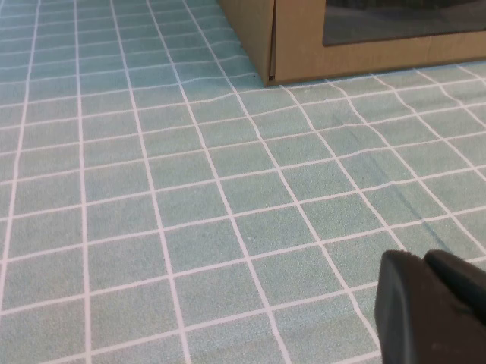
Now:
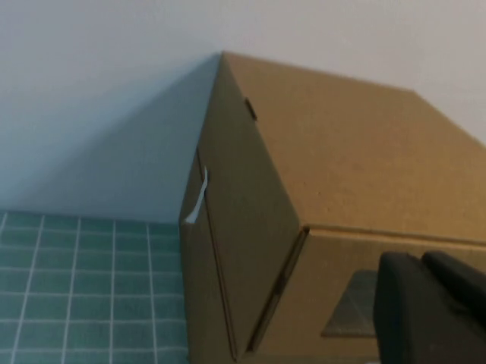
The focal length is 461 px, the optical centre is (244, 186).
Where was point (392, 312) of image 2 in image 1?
on the gripper
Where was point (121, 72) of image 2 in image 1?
out of view
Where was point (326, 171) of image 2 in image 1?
out of view
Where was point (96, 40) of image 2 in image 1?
out of view
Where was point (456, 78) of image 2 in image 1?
out of view
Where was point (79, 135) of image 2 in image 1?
out of view
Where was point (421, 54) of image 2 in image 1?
out of view
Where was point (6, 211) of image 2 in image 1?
out of view
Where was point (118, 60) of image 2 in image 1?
out of view
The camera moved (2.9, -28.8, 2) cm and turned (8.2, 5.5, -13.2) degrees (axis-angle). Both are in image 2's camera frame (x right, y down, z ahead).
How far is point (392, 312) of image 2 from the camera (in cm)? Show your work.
Same point in image 1: it moves with the camera, so can't triangulate
Estimated depth ~ 10.1 cm
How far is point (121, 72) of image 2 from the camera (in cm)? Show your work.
Same point in image 1: out of view, so can't triangulate
Estimated depth ~ 54.7 cm
